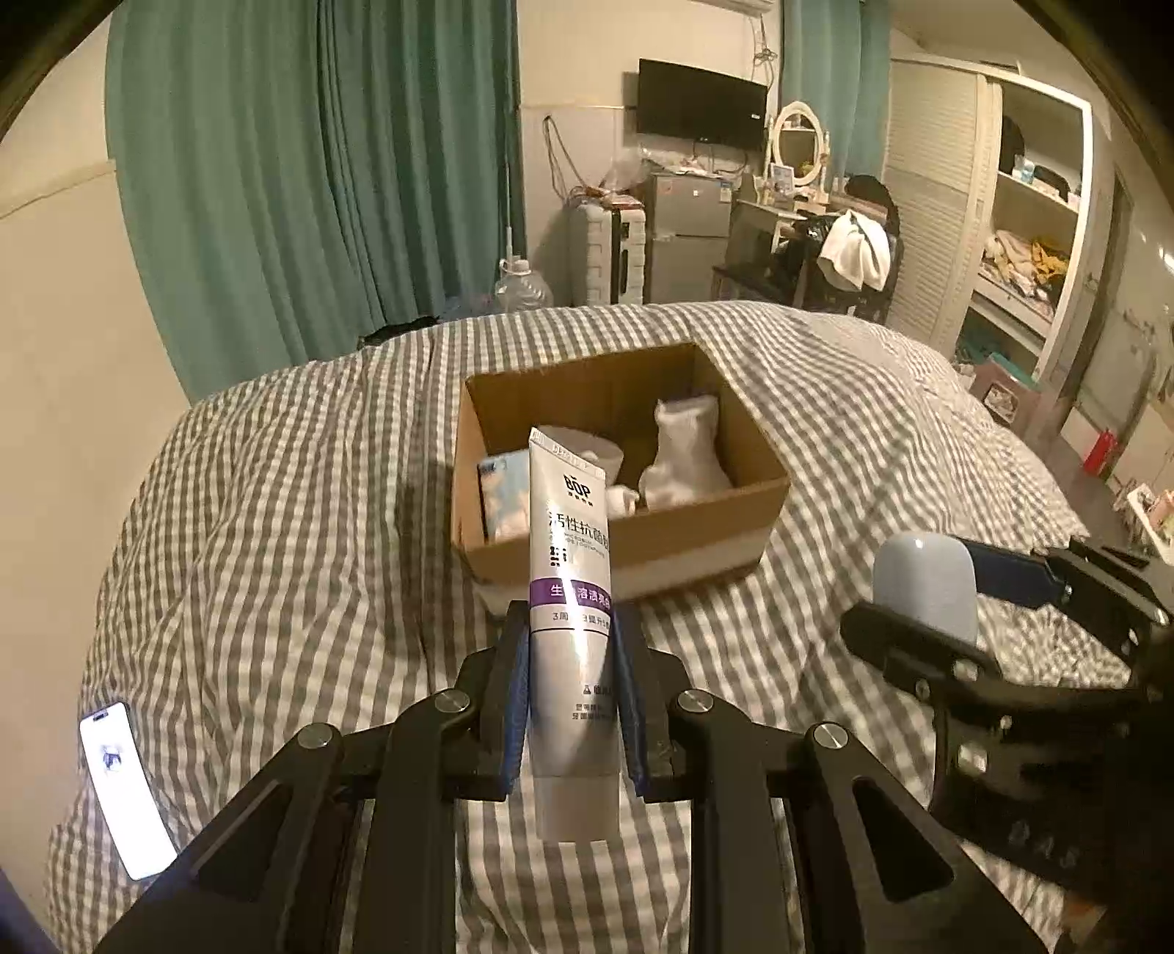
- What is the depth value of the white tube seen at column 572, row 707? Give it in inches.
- 3.7 in
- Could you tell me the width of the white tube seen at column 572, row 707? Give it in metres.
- 0.019 m
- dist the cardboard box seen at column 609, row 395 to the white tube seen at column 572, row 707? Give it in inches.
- 14.0 in
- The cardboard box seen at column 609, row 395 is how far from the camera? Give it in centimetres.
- 41.4 cm
